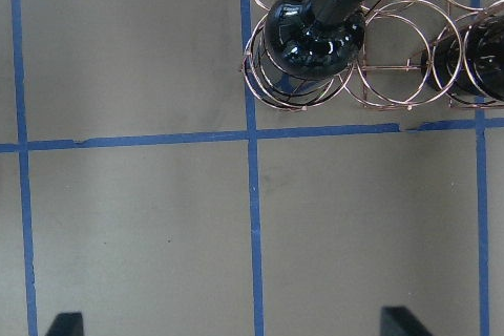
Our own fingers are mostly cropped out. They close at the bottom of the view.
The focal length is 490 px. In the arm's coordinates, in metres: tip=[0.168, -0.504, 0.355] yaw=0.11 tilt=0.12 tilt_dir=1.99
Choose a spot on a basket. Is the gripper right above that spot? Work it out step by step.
Basket: pixel (401, 46)
Where the gripper would land: (218, 204)
Gap right in the image ≈ 0.193 m
Gap up in the image ≈ 0.163 m
Image right, in the arm's axes = (cos(yaw), sin(yaw)) = (cos(0.11), sin(0.11)) = (0.994, 0.110)
Image up, in the arm's axes = (-sin(yaw), cos(yaw)) = (-0.110, 0.994)
Move = gap right × image right + gap up × image up = 0.193 × (0.994, 0.110) + 0.163 × (-0.110, 0.994) = (0.174, 0.183) m
Target = tip + move = (0.168, -0.504) + (0.174, 0.183) = (0.342, -0.321) m
Distance to move = √(0.174² + 0.183²) = 0.253 m
Lined up (within 0.02 m)? 0.253 ≥ 0.02, so no
